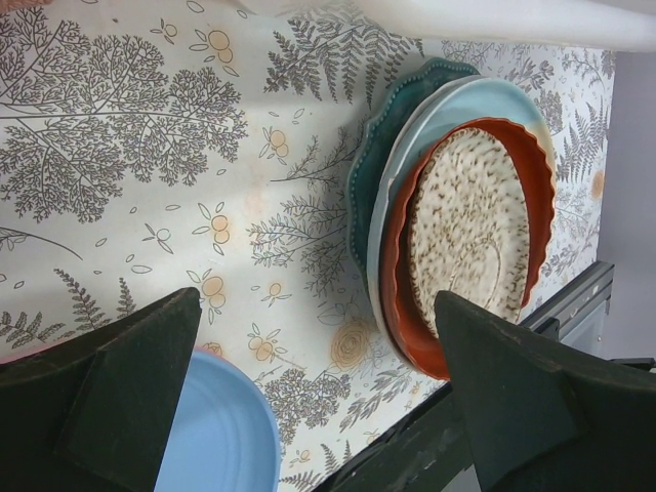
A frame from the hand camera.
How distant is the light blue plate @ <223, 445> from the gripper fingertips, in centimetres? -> roughly 12.5 cm
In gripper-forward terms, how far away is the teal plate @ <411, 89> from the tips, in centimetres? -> The teal plate @ <411, 89>: 16.7 cm.
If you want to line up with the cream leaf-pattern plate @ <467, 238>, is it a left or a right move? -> Right, as far as I can tell.
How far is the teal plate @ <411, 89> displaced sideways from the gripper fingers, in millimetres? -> I'd say 60 mm to the right.
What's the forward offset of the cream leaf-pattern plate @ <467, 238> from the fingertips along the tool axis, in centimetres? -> I'd say 9.2 cm.
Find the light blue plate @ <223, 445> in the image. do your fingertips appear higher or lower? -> In the image, the fingertips appear higher than the light blue plate @ <223, 445>.
